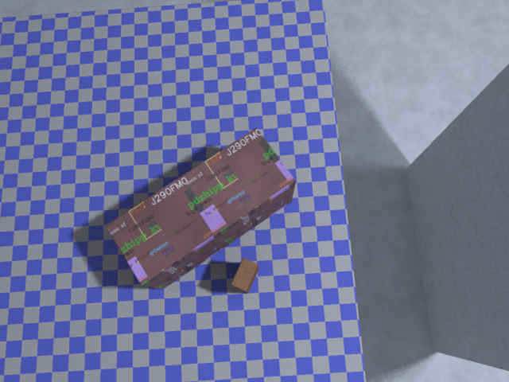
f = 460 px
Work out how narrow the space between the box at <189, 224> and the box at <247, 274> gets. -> approx. 1.1 in
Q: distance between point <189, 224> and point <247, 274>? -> approx. 2.9 in
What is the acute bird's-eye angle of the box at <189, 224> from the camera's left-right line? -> approx. 34°
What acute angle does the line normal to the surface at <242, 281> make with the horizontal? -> approx. 90°
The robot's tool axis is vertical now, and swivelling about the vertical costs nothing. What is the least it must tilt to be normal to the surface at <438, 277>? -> approx. 90°
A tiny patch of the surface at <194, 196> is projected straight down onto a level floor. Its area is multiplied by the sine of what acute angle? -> approx. 90°
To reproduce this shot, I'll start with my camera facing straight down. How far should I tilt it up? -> approx. 14°
